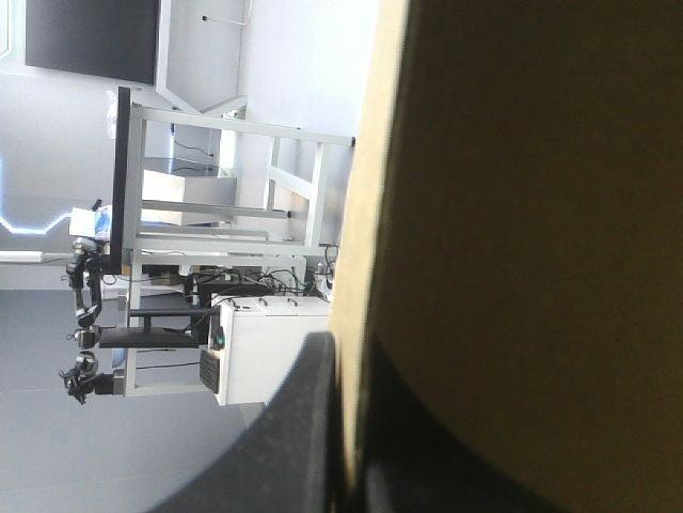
From the camera, how far is the surface at [433, 490], in cm? Digits only.
Answer:
6
Estimate how far the surface at [316, 338] lies from the surface at [433, 490] in the physical scene. Give it in cm. Digits only.
Answer:
5
Is the surface at [241, 379] or the surface at [158, 28] the nearer one?
Answer:
surface at [241, 379]
I'm wondering how far the surface at [77, 231] is from the surface at [158, 28]. Give it in cm. Digits only.
Answer:
296
